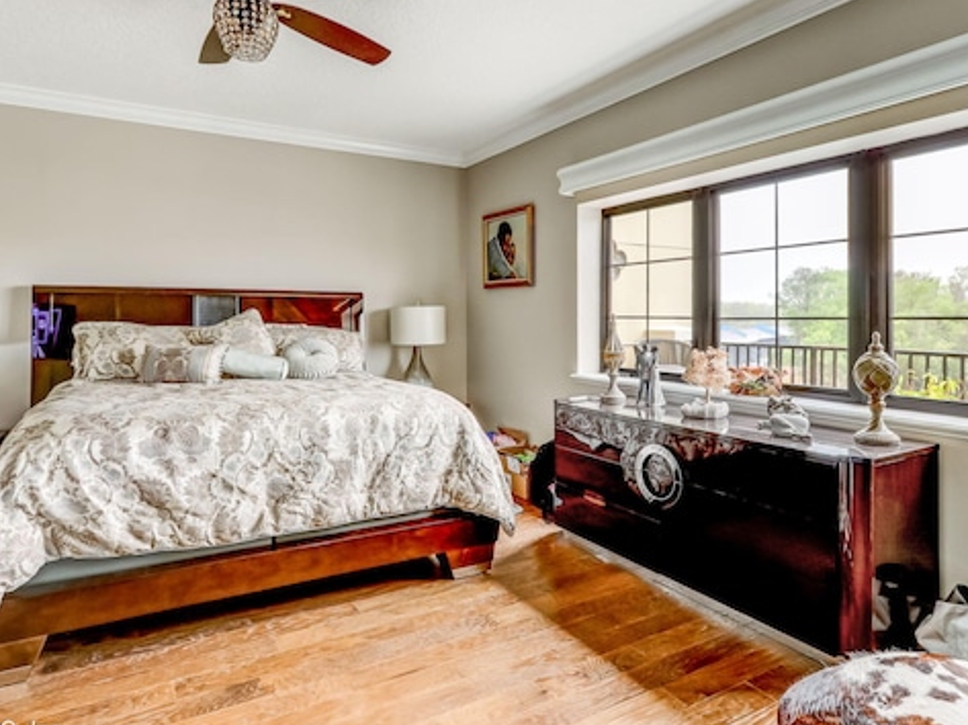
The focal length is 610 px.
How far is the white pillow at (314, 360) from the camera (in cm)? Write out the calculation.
Endpoints: (283, 357), (339, 357)
Actual span: about 32.3 cm
Apparent span = 339 - 283 = 56 px
Depth = focal length * actual span / apparent span = 610 * 32.3 / 56 = 351.8 cm
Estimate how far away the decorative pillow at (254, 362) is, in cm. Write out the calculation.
Endpoints: (221, 360), (288, 372)
Actual span: about 37.1 cm
Apparent span = sqrt((288 - 221)^2 + (372 - 360)^2) = 68 px
Depth = focal length * actual span / apparent span = 610 * 37.1 / 68 = 332.8 cm
